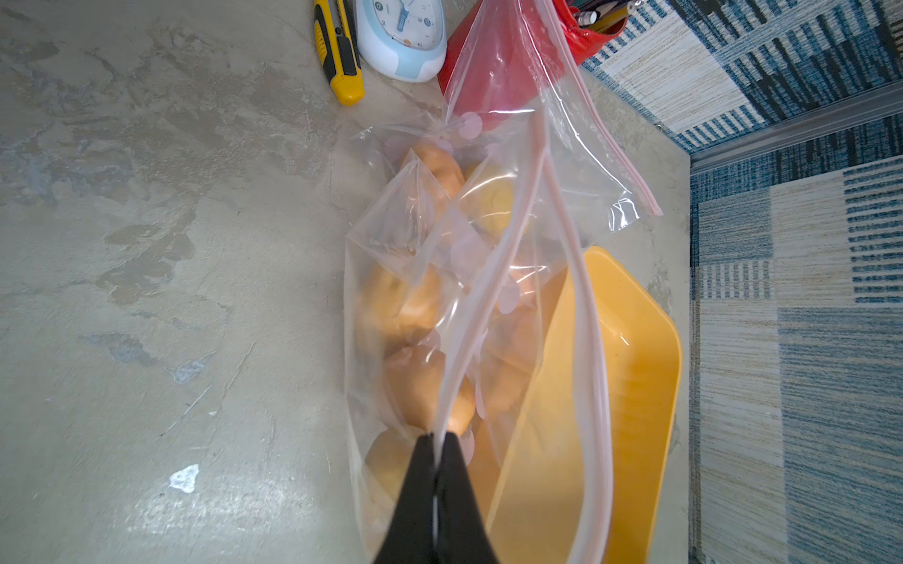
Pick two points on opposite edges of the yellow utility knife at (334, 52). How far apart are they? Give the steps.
Actual size ≈ 3.6 cm
Edge pixels: (318, 55), (357, 49)
Size in pixels = √((357 - 318)² + (55 - 49)²) = 39 px
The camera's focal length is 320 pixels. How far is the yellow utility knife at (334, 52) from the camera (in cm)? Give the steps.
Depth = focal length · actual size / size in pixels = 320 · 3.6 / 39 = 29.5 cm
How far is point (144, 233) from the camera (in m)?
0.223
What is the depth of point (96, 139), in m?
0.215
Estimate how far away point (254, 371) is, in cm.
24.9
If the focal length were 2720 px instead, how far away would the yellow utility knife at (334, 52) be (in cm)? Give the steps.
Depth = focal length · actual size / size in pixels = 2720 · 3.6 / 39 = 251.1 cm
